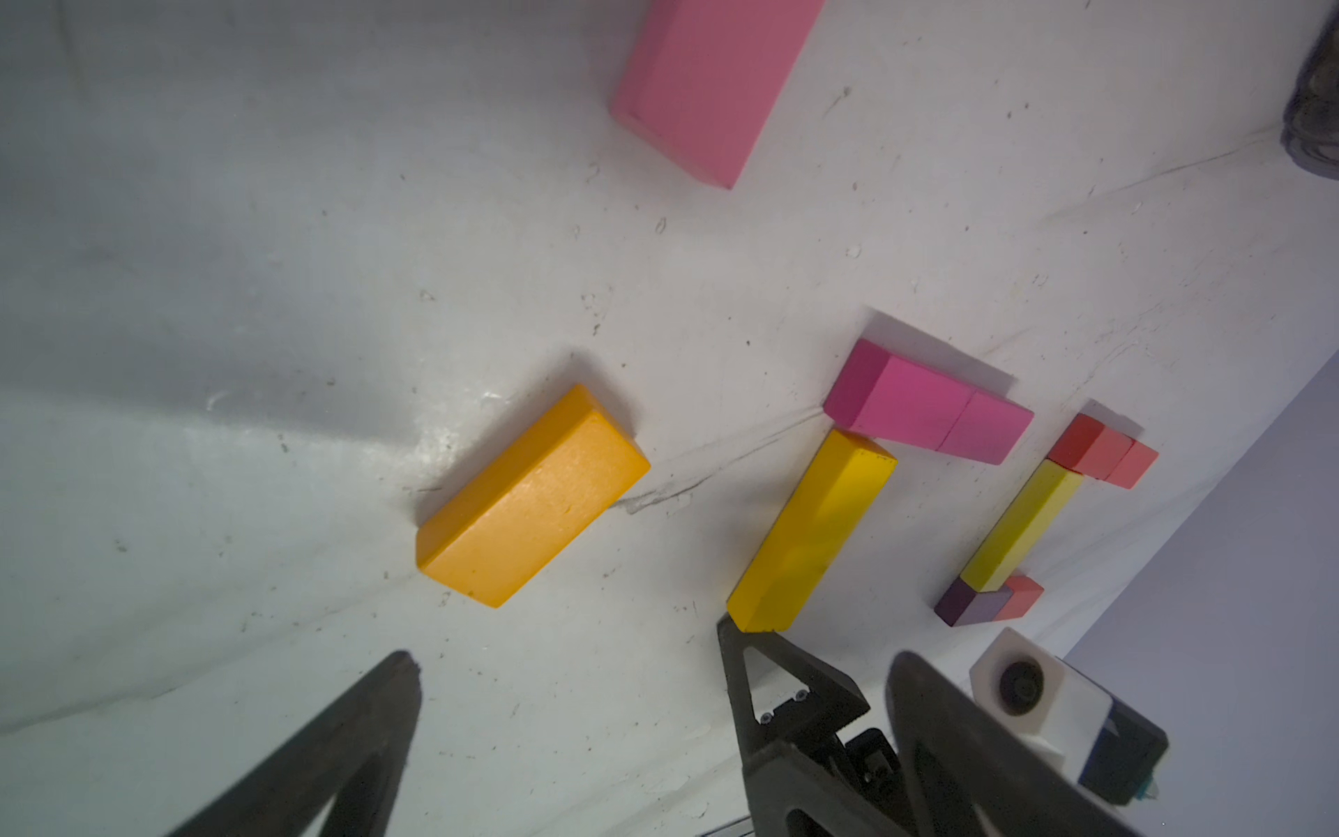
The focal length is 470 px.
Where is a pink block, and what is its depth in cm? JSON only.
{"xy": [718, 50], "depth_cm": 9.3}
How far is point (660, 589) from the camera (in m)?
0.186
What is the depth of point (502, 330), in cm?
11.4
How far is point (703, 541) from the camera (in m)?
0.184
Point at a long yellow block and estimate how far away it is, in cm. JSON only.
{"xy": [1053, 483], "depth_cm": 28.0}
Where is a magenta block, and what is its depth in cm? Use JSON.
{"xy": [890, 399], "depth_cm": 16.5}
